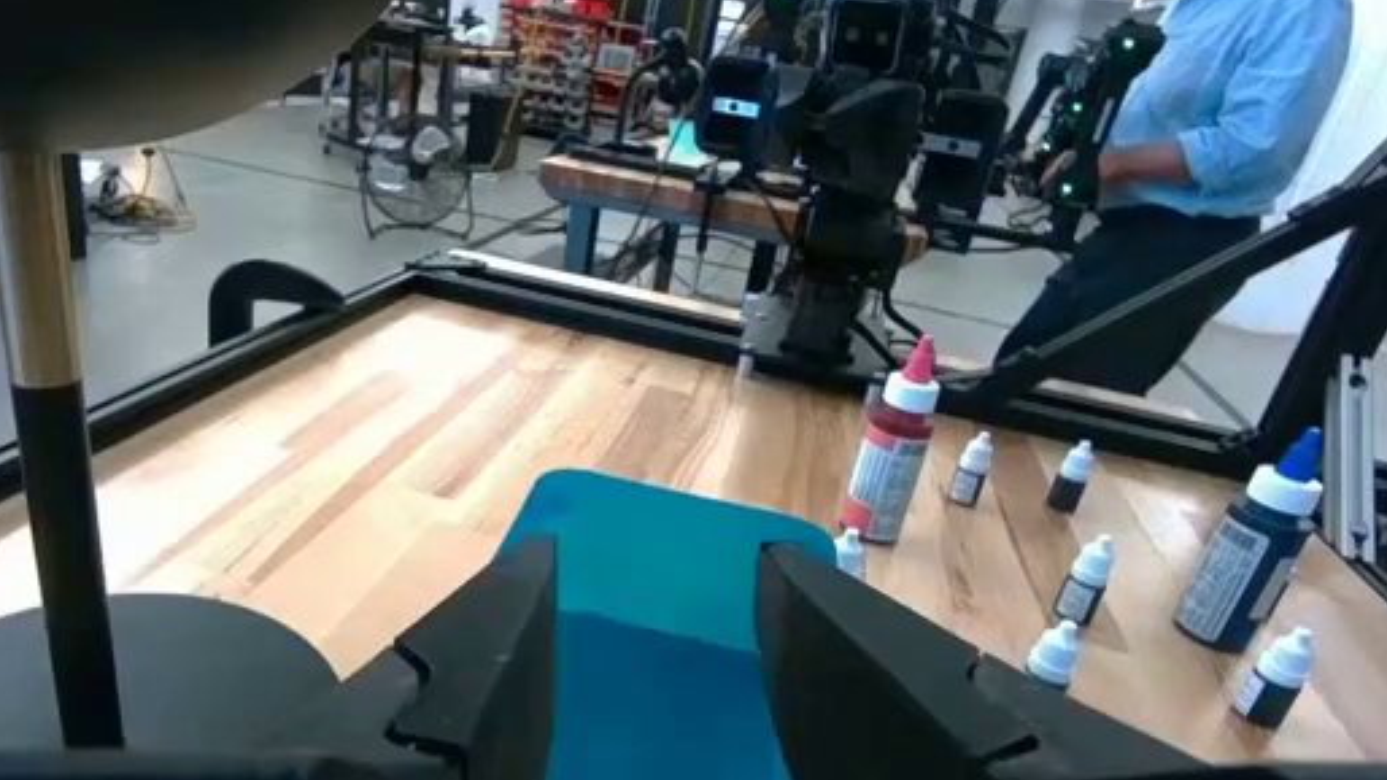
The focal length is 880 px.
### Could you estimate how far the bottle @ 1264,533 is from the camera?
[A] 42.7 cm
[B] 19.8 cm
A

